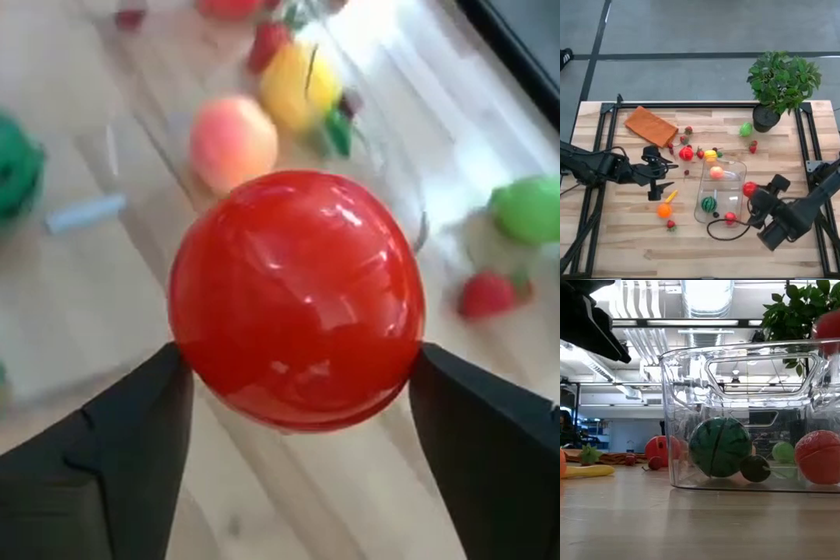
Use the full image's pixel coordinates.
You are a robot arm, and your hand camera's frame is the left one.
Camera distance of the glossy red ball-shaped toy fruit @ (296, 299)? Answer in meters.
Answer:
0.089m
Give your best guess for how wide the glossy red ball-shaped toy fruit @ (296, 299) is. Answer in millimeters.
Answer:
49mm
